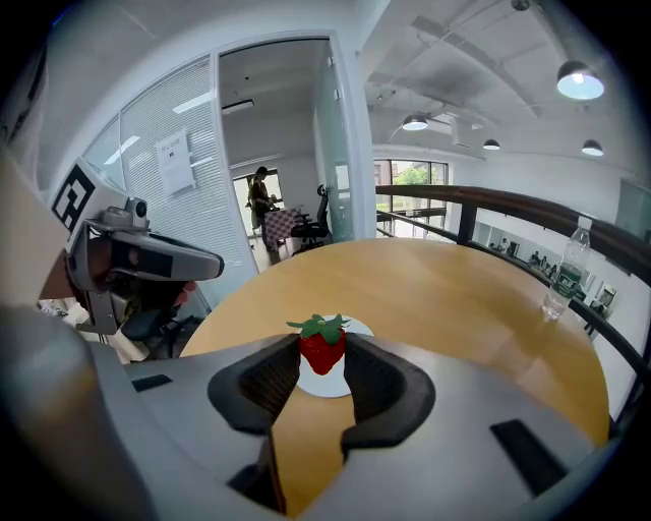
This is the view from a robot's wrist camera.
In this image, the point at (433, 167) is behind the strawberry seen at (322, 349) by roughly 422 cm.
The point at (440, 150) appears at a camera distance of 359 cm.
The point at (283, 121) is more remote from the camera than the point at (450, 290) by 256 cm.
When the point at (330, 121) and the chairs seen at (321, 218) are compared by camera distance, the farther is the chairs seen at (321, 218).
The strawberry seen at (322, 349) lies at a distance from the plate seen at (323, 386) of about 15 cm.
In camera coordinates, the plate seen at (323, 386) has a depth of 18 cm.
